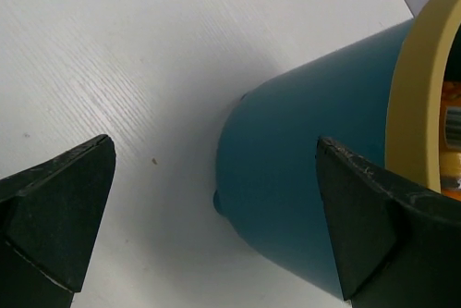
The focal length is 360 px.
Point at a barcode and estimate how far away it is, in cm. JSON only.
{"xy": [458, 117], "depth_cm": 28.2}
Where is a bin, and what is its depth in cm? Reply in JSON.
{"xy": [370, 95], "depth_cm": 20.1}
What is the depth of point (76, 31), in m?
0.353
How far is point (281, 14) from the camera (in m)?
0.475
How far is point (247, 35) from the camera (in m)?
0.445
